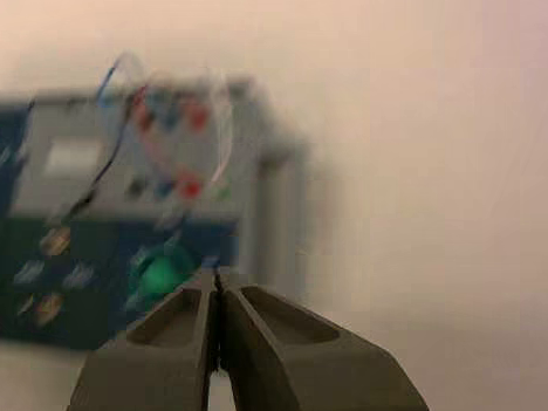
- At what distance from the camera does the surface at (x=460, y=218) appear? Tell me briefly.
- Maybe 0.428 m.
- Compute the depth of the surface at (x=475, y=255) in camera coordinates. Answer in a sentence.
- That's 0.419 m.
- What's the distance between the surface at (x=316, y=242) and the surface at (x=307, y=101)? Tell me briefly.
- Looks like 0.133 m.
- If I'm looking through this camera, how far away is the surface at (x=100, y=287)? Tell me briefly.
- Looks like 0.367 m.
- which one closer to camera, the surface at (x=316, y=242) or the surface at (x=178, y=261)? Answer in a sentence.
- The nearer one is the surface at (x=178, y=261).
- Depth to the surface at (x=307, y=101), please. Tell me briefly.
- Approximately 0.472 m.
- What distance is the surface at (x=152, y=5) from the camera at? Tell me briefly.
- 0.527 m from the camera.
